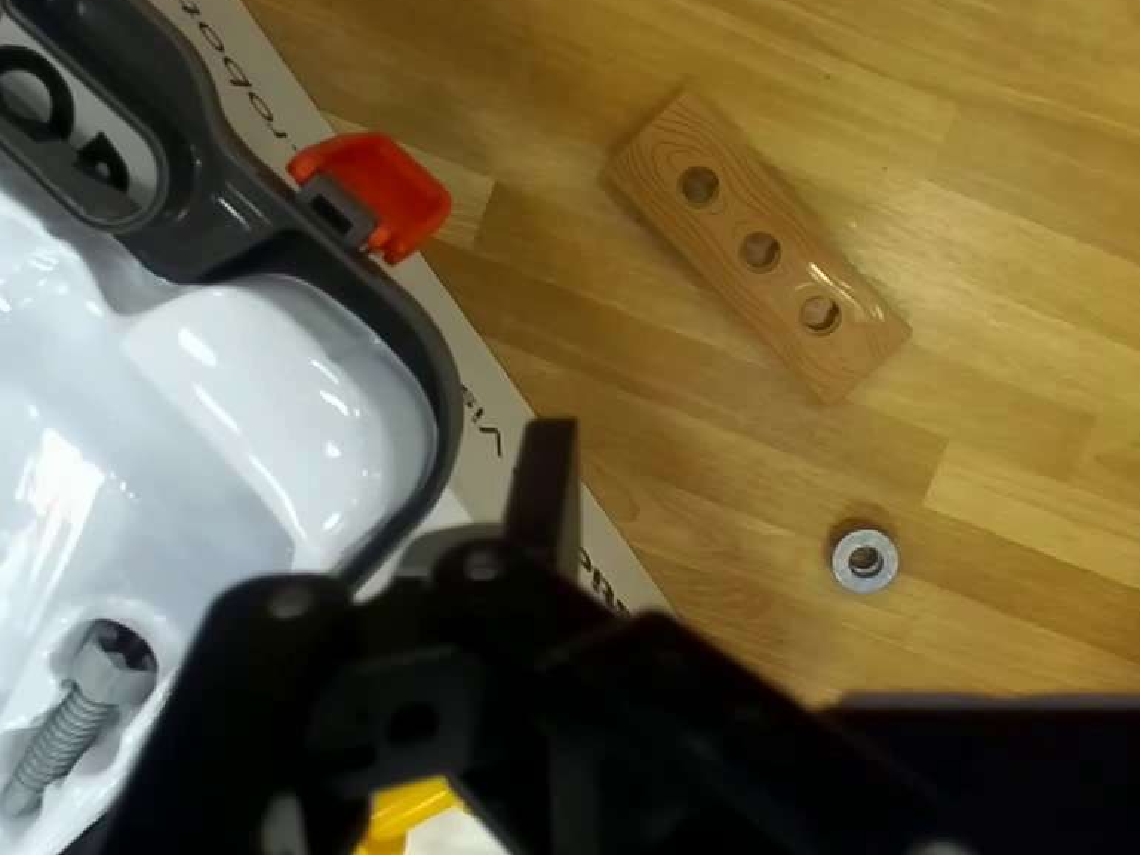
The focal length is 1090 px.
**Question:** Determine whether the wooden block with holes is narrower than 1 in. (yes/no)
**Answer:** No.

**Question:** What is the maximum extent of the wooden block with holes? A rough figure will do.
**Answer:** In real life, the wooden block with holes is about 4 in long.

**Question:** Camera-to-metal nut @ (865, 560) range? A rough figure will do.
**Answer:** The metal nut @ (865, 560) lies at roughly 16 in from the camera.

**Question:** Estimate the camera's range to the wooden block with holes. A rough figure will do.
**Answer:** From where the picture was taken, the wooden block with holes is about 15 in away.

